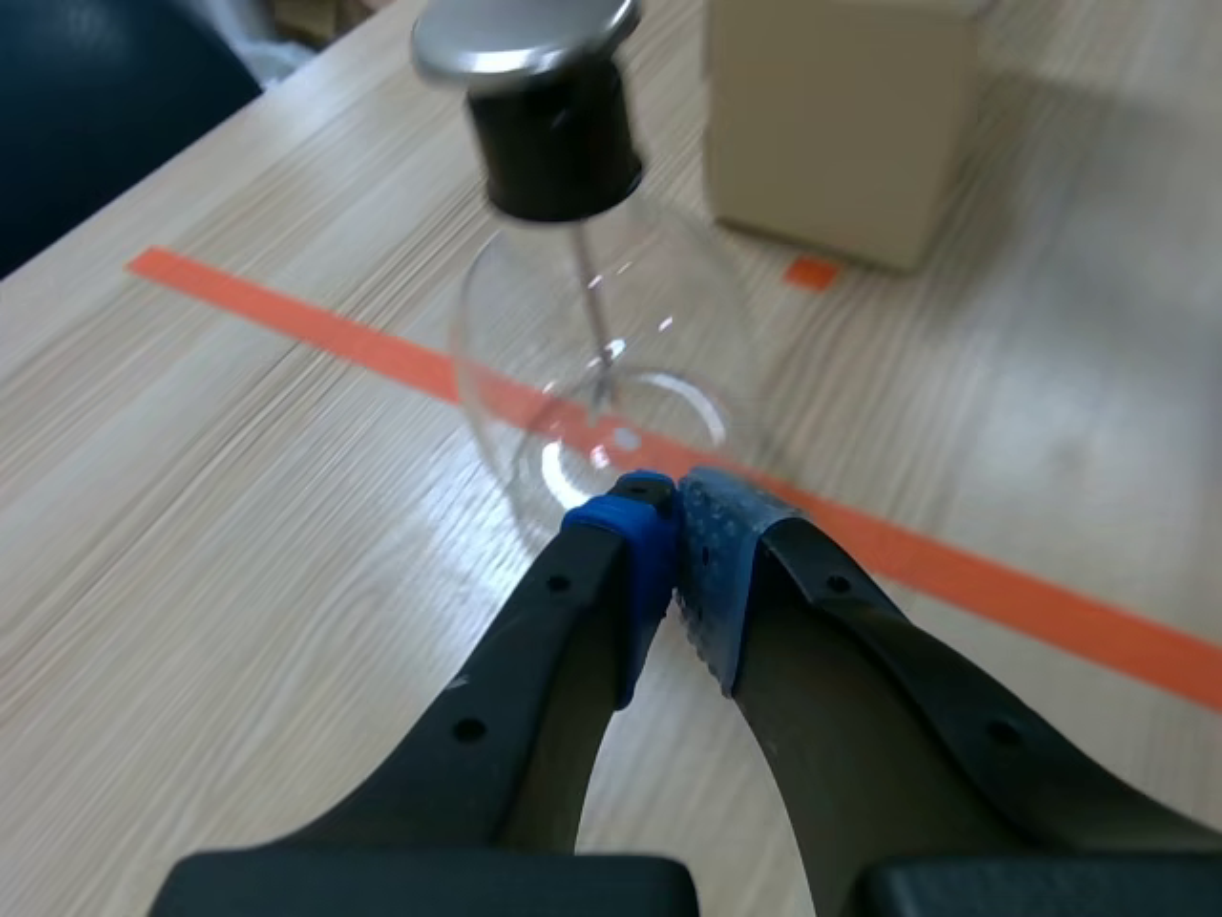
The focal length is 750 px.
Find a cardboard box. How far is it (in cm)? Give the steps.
Location: (837, 96)
Edge pixels: (707, 130), (961, 135)
Size in the image = sqrt((961 - 707)^2 + (135 - 130)^2) = 254 px
Actual size: about 10.0 cm
Distance = focal length * actual size / size in the image = 750 * 10.0 / 254 = 29.5 cm
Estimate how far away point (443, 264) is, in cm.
35.3
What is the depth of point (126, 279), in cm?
38.0
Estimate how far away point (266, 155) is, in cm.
43.5
